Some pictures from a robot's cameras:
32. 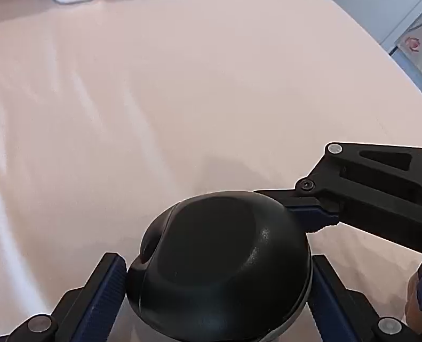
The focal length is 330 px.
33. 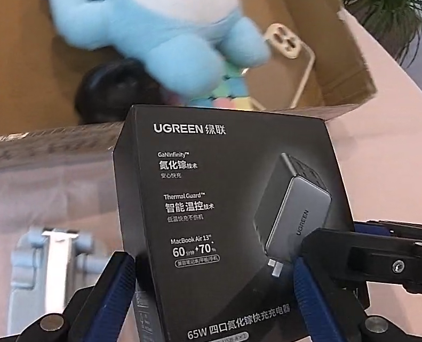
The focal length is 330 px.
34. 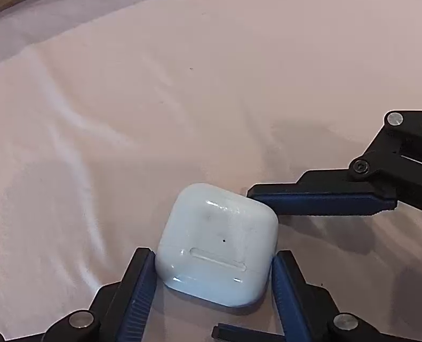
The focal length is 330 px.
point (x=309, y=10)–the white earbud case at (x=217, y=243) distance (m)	0.20
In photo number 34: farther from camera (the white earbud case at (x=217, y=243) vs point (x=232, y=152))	point (x=232, y=152)
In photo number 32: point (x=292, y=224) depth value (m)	0.11
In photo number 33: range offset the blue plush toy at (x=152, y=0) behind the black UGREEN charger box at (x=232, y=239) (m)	0.10
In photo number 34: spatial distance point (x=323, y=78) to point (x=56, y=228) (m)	0.18
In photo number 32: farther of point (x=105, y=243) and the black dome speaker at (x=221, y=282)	point (x=105, y=243)
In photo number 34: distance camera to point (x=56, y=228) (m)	0.13
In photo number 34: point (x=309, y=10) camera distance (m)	0.23
